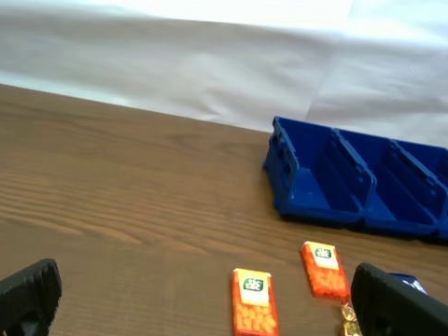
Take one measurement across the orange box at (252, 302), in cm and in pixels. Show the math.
Physical size ≈ 3.8 cm
Endpoints: (233, 303), (273, 301)
Size in pixels = √((273 - 233)² + (303 - 301)²) = 40 px
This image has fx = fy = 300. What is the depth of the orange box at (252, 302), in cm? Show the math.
Distance from the camera = focal length · physical size / size in pixels = 300 · 3.8 / 40 = 28.5 cm
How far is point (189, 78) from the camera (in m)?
0.56
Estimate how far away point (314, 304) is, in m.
0.30
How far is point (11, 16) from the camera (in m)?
0.52
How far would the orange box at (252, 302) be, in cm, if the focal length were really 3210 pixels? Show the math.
Distance from the camera = focal length · physical size / size in pixels = 3210 · 3.8 / 40 = 304.9 cm
